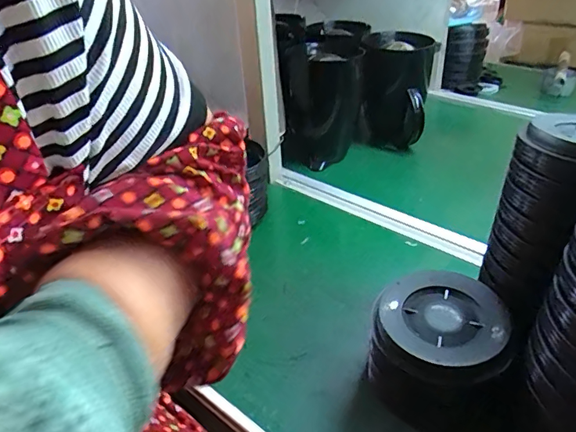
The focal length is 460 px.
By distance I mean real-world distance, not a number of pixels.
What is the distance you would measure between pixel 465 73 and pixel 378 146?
0.409 metres

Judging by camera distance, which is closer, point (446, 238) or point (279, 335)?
point (279, 335)

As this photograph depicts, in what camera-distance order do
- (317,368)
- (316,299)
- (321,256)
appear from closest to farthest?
1. (317,368)
2. (316,299)
3. (321,256)

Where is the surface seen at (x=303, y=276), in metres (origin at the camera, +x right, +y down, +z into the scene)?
(0.020, 0.074, 0.569)

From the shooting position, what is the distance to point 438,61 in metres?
1.078

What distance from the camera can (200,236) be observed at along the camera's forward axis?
0.217 m

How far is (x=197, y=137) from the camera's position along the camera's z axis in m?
0.291

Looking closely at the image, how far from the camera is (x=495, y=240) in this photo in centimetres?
41.7

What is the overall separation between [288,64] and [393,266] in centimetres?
38.2

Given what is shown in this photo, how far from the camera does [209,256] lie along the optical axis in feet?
0.728

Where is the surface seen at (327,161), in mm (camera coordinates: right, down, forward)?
(70, -95, 800)

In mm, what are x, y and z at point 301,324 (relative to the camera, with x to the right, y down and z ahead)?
(16, 119, 506)

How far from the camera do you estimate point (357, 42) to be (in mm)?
836

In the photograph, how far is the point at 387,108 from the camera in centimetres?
84.3

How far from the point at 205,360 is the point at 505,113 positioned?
0.924 metres

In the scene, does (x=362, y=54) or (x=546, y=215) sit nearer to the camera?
(x=546, y=215)

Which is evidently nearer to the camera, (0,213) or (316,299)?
(0,213)

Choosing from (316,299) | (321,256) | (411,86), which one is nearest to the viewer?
(316,299)

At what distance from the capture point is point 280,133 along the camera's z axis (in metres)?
0.737

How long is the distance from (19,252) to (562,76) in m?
1.101

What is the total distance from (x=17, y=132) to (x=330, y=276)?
16.51 inches

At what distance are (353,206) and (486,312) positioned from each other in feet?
1.080

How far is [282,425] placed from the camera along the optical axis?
0.406 m
